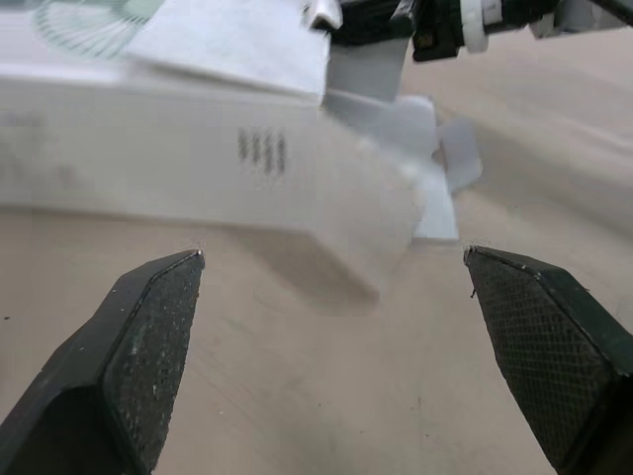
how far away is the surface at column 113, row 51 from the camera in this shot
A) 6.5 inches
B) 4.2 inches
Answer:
A
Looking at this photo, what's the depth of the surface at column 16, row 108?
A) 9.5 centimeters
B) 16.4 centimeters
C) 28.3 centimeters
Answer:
B
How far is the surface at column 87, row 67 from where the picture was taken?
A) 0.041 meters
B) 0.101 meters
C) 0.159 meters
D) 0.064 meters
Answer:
C
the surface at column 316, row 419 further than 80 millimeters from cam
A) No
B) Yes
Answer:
B
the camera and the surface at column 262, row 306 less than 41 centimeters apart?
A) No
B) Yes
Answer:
B
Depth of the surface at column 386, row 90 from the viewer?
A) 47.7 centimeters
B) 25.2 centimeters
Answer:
B
